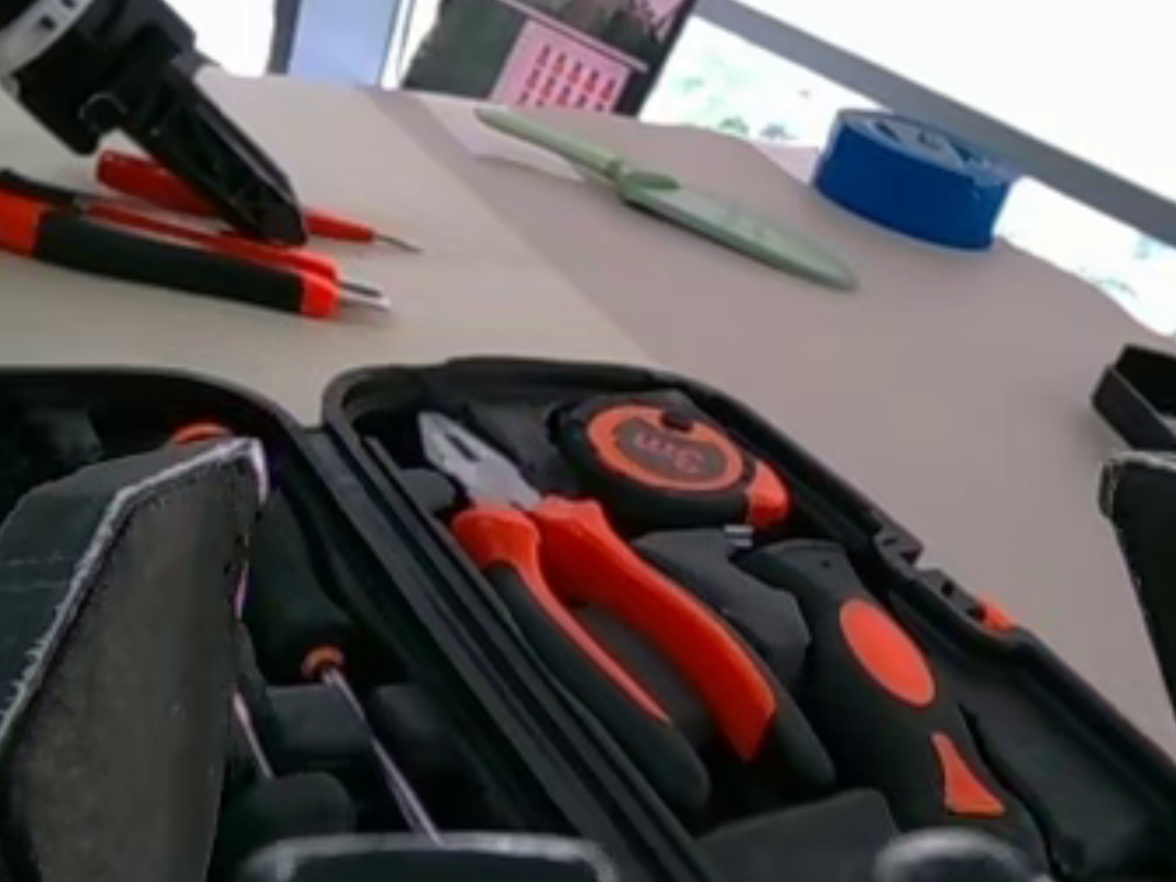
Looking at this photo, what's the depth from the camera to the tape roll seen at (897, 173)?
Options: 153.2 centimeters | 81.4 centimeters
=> 81.4 centimeters
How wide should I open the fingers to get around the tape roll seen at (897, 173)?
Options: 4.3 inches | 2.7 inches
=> 4.3 inches
